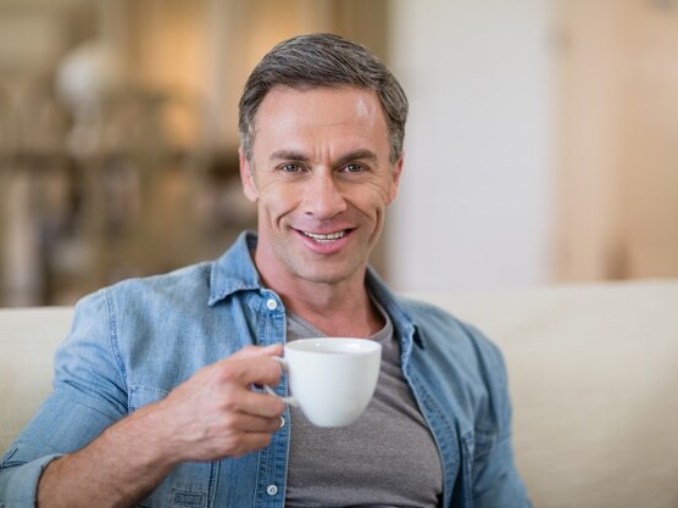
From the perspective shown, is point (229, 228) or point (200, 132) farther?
point (229, 228)

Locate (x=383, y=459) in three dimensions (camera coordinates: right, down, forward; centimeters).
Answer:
(6, 27, 114)

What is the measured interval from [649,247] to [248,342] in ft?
13.2

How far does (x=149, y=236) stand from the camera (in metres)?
3.76

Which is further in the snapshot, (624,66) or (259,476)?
(624,66)

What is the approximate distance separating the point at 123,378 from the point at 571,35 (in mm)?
4052

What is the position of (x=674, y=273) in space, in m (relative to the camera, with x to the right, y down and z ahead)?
(1.86, 0.11, 4.87)

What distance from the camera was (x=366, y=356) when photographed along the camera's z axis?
83cm

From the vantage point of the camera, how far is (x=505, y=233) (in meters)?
4.86

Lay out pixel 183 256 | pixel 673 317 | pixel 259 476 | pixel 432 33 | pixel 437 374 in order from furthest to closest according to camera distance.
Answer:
pixel 432 33, pixel 183 256, pixel 673 317, pixel 437 374, pixel 259 476

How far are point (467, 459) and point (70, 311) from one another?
611mm

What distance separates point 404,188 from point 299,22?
1404 millimetres

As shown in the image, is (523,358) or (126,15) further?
(126,15)

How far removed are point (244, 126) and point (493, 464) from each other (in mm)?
619

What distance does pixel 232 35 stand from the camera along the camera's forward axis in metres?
5.53

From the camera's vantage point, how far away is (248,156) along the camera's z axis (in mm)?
1212

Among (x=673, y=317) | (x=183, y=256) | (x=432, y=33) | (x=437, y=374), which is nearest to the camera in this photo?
(x=437, y=374)

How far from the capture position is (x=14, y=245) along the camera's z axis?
4908mm

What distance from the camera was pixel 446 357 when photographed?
1.32 meters

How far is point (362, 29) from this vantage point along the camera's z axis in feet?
17.9

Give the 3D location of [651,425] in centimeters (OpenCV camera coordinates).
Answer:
(54, 30, 152)

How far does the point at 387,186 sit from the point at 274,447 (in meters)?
0.39

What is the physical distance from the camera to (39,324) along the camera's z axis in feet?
4.03
